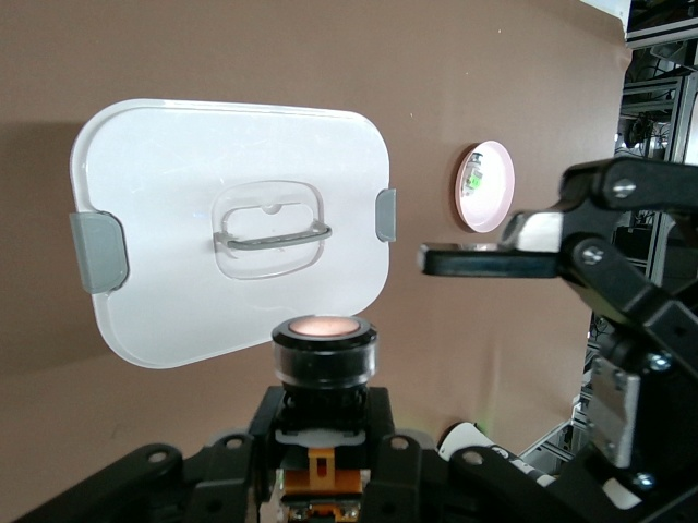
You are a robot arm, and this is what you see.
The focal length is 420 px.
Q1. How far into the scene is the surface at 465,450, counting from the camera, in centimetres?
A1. ~11.4 centimetres

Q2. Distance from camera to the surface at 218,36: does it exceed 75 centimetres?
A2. No

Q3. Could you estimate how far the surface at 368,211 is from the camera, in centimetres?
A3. ~49.8 centimetres

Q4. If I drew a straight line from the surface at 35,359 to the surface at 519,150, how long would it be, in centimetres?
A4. ~93.2 centimetres

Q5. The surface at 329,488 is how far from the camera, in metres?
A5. ~0.127 metres

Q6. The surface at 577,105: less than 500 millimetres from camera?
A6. No

